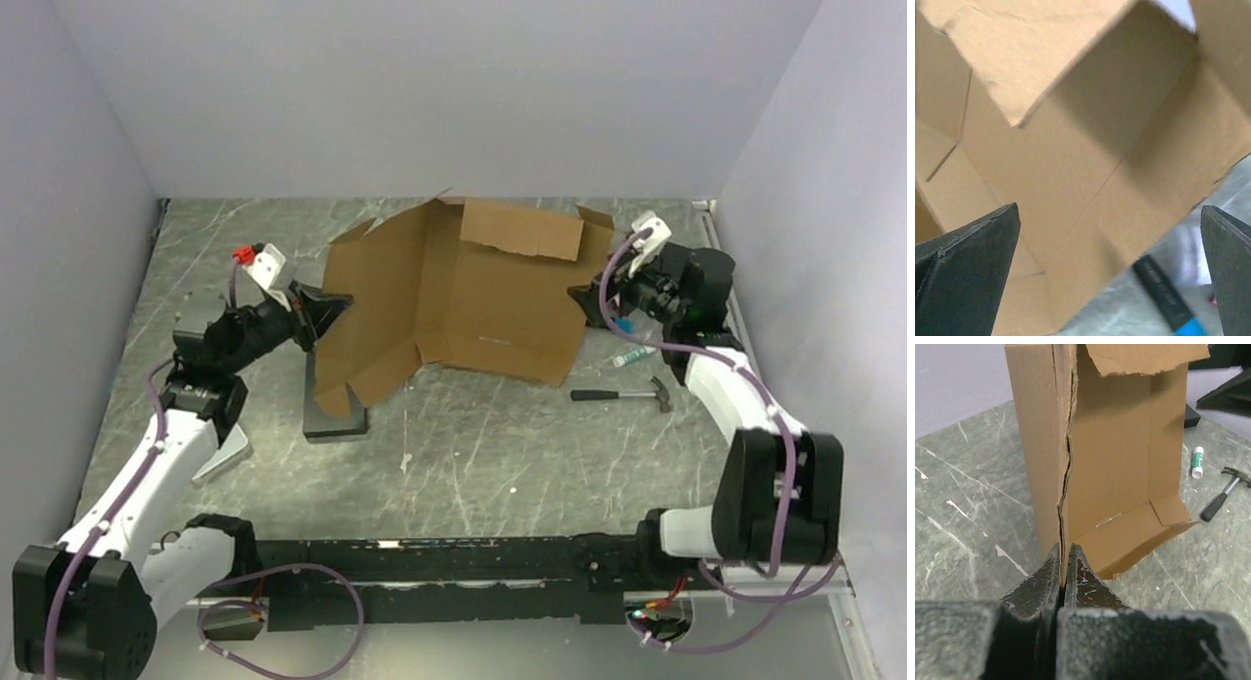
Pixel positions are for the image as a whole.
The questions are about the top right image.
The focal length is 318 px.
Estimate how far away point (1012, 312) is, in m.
0.297
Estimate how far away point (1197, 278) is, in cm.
28.7
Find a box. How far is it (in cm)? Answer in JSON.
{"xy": [1085, 146], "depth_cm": 22.3}
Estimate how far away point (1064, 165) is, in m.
0.245
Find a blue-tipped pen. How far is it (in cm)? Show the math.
Position in the image: (1164, 293)
Edges: (1162, 314), (1184, 299)
Size in the image = sqrt((1184 - 1162)**2 + (314 - 299)**2) = 27 px
Actual size ~ 2.6 cm
Distance from the camera = focal length * actual size / size in the image = 318 * 2.6 / 27 = 30.6 cm
